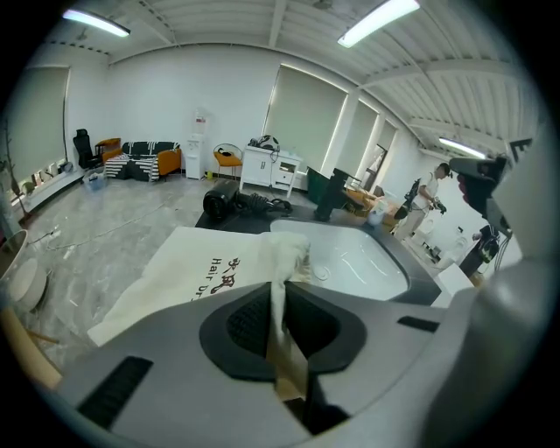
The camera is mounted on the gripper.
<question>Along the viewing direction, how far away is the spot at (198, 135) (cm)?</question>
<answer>roughly 186.2 cm</answer>
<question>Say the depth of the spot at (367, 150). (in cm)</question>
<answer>roughly 270.6 cm</answer>
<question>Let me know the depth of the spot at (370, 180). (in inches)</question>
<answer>roughly 136.0 in</answer>
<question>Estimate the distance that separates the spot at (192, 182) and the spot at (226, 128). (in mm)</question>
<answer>roughly 1191 mm</answer>
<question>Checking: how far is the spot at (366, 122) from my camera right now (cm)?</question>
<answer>roughly 234.7 cm</answer>
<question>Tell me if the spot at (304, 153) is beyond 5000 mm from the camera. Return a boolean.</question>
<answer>false</answer>
